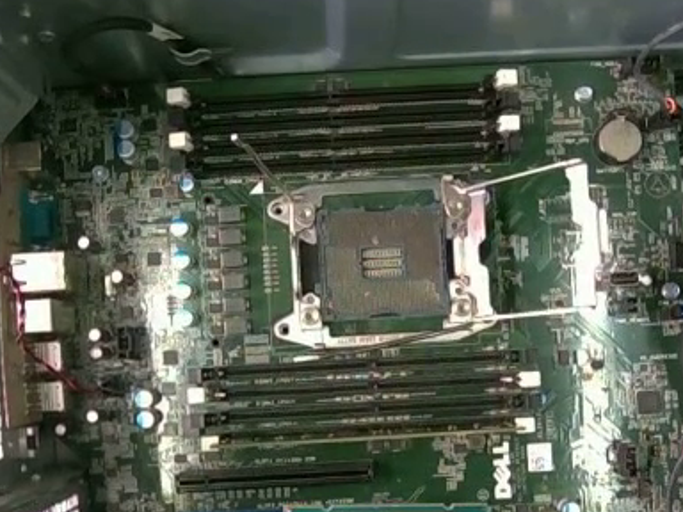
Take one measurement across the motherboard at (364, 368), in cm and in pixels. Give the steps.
True size ≈ 28.3 cm
Edge pixels: (72, 368), (676, 368)
Size in pixels = 676 - 72 = 604 px
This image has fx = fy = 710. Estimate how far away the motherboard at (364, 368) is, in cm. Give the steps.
Distance from the camera = focal length × true size / size in pixels = 710 × 28.3 / 604 = 33.3 cm
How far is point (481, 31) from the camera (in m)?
0.301
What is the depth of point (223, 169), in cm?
32.7
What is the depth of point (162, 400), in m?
0.330
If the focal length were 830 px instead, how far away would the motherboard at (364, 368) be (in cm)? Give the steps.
Distance from the camera = focal length × true size / size in pixels = 830 × 28.3 / 604 = 38.9 cm
